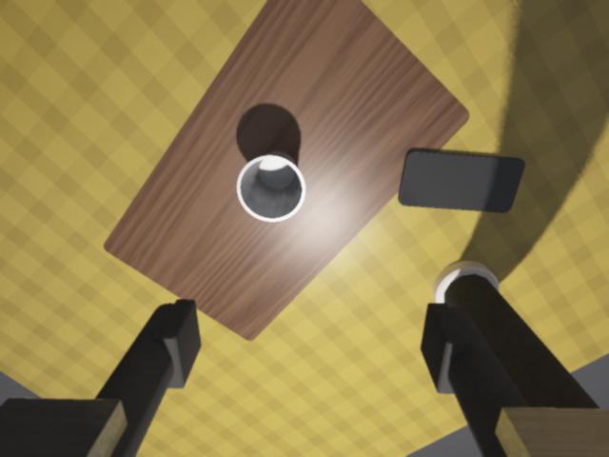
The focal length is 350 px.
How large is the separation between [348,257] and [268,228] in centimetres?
12.2

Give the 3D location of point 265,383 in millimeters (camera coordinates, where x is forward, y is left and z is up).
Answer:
(607, 68, -265)

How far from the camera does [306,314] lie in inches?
21.64

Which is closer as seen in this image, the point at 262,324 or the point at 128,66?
the point at 128,66

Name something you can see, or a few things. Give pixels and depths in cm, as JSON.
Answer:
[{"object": "cup", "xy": [271, 187], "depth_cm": 46.5}, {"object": "phone", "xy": [460, 181], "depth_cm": 45.5}]

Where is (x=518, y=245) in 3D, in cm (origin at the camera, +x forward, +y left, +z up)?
(50.0, -30.2, -2.4)

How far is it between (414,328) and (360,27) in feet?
1.415

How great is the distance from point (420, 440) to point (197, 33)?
29.40 inches

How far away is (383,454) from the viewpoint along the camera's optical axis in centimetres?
67.6

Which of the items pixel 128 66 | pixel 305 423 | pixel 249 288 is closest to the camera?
pixel 128 66

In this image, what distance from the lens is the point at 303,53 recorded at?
406 millimetres

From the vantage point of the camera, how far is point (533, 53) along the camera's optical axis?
405 millimetres

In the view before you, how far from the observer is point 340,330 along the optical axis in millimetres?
561

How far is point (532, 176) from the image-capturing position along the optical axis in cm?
46.1

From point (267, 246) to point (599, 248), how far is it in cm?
46.9

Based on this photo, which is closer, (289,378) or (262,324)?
(262,324)

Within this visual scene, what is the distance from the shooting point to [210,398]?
2.040 feet

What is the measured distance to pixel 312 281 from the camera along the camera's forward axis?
52.6 centimetres
